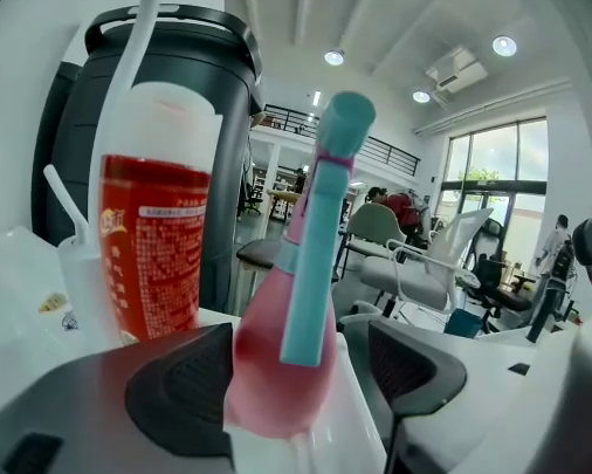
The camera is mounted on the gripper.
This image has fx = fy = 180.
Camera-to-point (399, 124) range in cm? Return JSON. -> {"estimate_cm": 493.2}
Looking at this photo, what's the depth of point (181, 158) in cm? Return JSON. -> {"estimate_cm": 6.5}
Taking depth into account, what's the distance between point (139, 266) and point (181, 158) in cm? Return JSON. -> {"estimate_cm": 5.0}
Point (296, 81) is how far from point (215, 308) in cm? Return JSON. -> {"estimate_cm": 663.0}
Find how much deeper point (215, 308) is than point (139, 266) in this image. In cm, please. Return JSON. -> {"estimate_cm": 41.3}
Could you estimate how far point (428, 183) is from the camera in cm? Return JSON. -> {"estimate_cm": 486.1}
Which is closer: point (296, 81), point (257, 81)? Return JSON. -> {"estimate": "point (257, 81)"}
